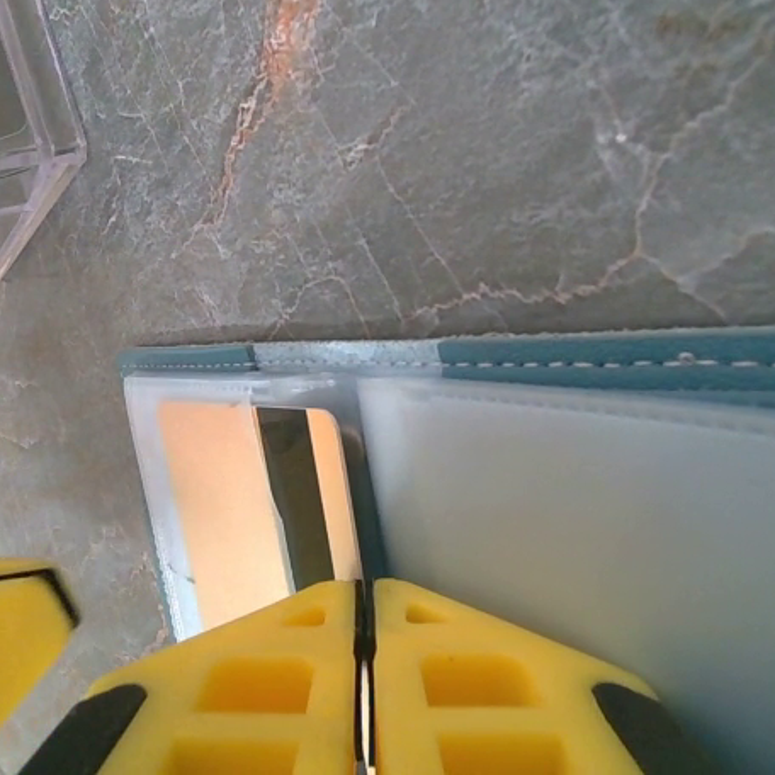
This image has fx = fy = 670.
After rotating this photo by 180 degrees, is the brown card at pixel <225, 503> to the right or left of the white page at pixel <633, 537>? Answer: Right
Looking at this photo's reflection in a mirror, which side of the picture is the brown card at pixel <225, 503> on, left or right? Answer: Right
